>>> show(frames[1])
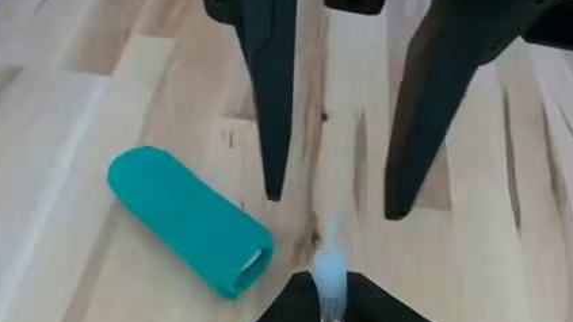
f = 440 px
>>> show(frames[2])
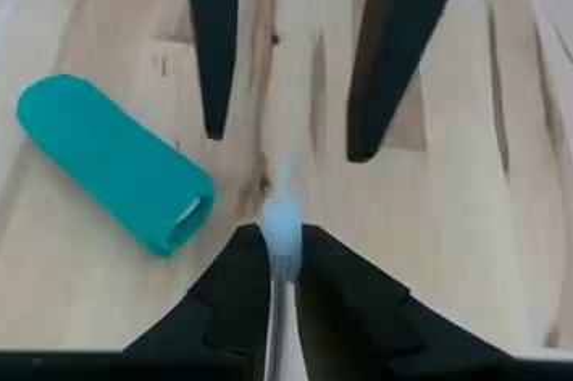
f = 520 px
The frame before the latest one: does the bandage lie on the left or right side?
Left.

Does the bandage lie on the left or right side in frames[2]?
Left.

